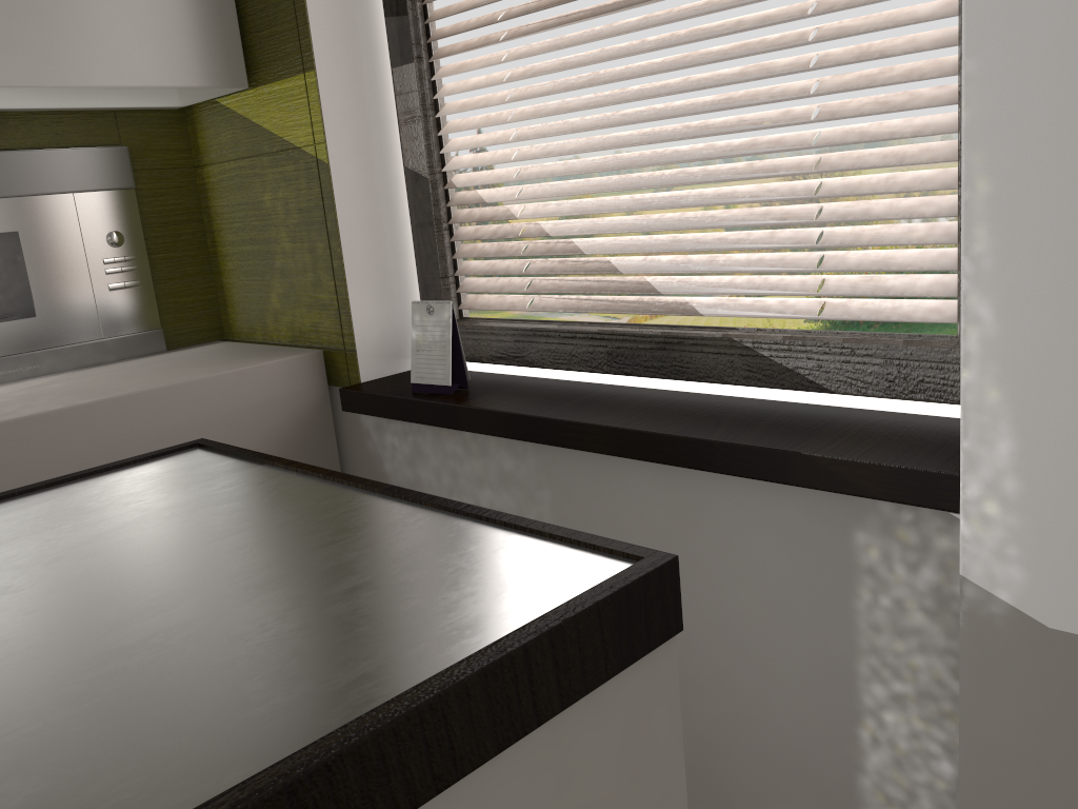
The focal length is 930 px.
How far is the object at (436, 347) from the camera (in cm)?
176.0
